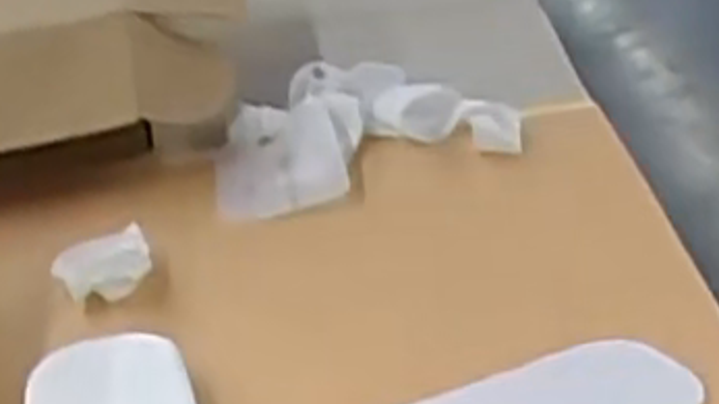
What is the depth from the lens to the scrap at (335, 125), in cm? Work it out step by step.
Edge pixels: (217, 191), (520, 113)
Real size across the view ≈ 18.2 cm
Size in the image = √((520 − 217)² + (191 − 113)²) = 313 px
Focal length ≈ 1370 px
Depth = focal length × real size ÷ size in the image = 1370 × 18.2 ÷ 313 = 79.7 cm
